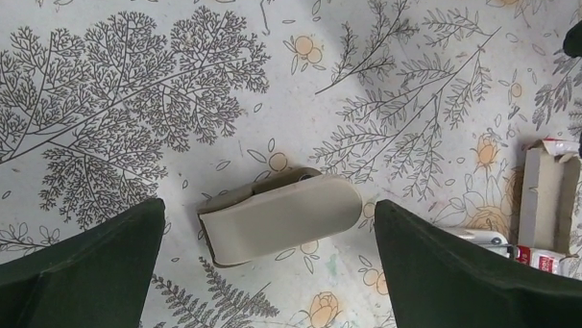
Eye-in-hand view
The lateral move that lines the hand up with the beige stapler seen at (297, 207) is 1 centimeter to the right.
